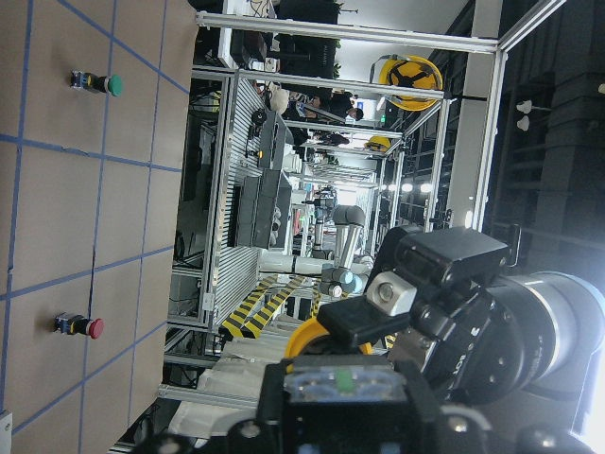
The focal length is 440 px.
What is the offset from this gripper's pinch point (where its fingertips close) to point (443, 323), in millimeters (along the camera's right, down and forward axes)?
(50, -15, 37)

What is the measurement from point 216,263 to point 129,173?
39.10 inches

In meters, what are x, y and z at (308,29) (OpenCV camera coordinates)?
(0.011, -0.653, 1.437)

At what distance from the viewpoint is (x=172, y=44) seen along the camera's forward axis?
46.75 inches

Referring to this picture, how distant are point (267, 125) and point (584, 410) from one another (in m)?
2.312

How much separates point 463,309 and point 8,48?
2.326ft

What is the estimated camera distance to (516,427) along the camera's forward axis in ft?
1.117

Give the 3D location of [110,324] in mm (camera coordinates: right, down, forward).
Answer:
(-459, 226, 1032)

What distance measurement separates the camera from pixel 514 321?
251 mm

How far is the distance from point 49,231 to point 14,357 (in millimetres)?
215

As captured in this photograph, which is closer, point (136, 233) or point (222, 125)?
point (136, 233)

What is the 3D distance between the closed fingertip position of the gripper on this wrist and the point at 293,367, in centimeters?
3.1

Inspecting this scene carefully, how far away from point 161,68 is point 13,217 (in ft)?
2.021

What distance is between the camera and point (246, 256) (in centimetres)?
270.8

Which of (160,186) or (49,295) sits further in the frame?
(160,186)

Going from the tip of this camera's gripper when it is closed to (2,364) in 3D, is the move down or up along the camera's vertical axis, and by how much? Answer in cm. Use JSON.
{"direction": "down", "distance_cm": 15.6}

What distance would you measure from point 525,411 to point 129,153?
95.0cm

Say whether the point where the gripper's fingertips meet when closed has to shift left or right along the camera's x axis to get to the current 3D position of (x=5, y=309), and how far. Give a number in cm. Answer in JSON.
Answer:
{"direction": "left", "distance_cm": 47.8}

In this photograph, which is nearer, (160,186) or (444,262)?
(444,262)

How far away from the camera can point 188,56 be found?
1.318 meters

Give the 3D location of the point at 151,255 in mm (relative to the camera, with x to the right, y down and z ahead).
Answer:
(-429, 75, 1226)

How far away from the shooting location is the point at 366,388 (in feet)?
0.421

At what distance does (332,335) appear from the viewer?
18.1 centimetres

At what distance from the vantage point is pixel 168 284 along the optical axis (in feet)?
4.565

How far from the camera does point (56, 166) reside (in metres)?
0.760

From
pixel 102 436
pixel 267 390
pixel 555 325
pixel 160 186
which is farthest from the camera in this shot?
pixel 160 186

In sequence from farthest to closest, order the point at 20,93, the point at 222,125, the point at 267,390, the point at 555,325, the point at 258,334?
the point at 258,334 → the point at 222,125 → the point at 20,93 → the point at 555,325 → the point at 267,390
